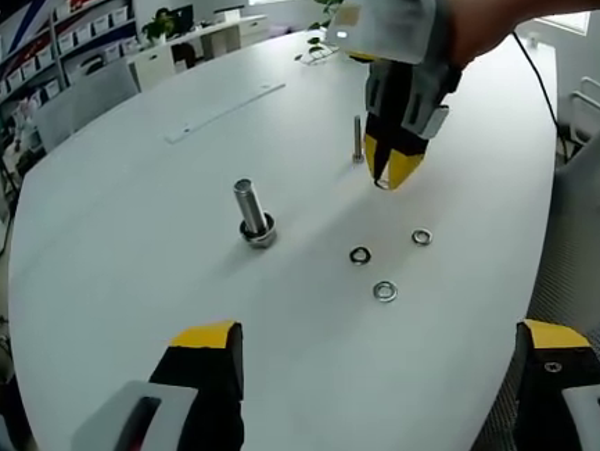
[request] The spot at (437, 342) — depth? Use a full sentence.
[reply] The distance between the lens and the spot at (437, 342) is 0.186 m.
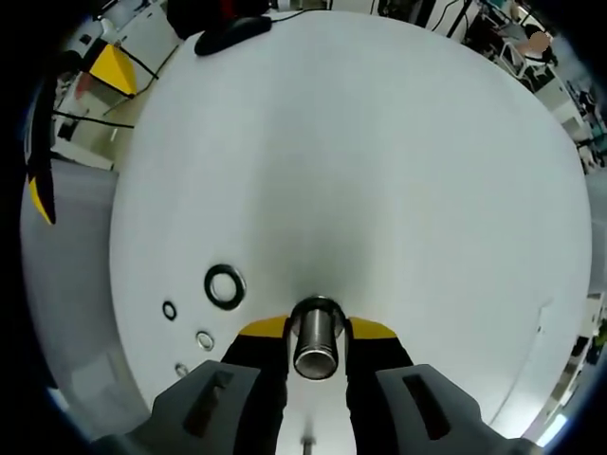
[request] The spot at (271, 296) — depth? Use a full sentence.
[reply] The distance between the lens and the spot at (271, 296) is 0.136 m.
